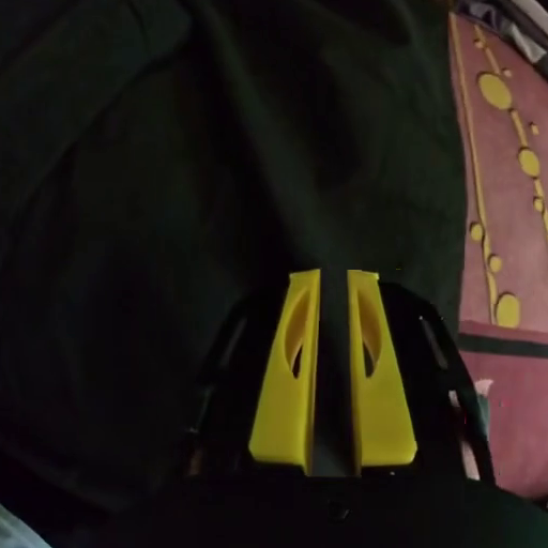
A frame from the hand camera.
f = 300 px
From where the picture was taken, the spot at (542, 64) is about 9 in away.
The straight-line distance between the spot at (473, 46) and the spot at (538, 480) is 22 in.
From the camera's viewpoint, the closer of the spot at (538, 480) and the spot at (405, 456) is the spot at (405, 456).
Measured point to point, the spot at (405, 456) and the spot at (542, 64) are 19 in apart.
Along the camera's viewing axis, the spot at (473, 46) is 10 in out.
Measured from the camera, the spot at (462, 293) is 9 in away.
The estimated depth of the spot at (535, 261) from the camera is 9 in.
